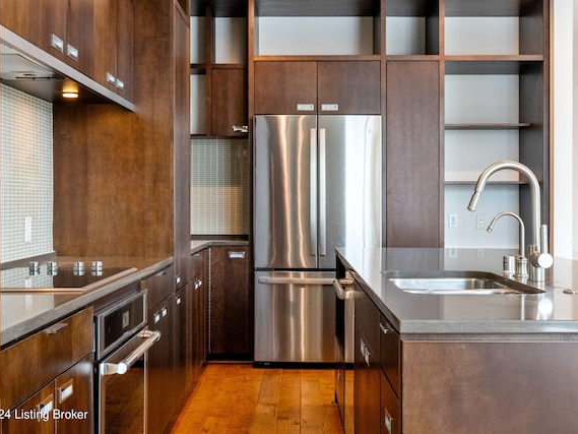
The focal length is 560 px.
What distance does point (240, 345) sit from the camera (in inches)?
159

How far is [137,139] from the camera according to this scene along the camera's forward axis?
282 cm

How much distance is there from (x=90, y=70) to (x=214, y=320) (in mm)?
2189

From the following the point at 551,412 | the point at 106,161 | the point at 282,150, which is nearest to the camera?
the point at 551,412

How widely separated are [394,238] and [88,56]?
7.84ft

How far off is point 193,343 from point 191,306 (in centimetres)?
24

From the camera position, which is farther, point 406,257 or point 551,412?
point 406,257

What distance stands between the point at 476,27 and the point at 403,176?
140cm

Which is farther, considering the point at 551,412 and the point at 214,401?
the point at 214,401

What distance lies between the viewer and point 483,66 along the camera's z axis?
160 inches

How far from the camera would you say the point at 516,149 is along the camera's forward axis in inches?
170

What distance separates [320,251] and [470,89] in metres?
1.77

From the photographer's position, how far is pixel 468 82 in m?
4.30

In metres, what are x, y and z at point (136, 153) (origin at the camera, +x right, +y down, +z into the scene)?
(-0.77, -0.32, 2.82)

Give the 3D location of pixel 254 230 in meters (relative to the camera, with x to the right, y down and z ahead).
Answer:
(-0.24, 0.09, 3.87)

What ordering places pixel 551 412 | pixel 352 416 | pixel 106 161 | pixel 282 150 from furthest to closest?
pixel 282 150 → pixel 106 161 → pixel 352 416 → pixel 551 412

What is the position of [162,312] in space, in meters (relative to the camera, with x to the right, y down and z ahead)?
(-0.58, 0.44, 2.56)

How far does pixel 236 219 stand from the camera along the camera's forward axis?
4391 millimetres

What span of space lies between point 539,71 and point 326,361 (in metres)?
2.54

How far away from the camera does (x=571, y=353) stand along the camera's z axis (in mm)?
1187

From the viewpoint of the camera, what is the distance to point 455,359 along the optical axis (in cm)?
120

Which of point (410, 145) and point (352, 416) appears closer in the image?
point (352, 416)

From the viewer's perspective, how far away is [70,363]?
1.54m
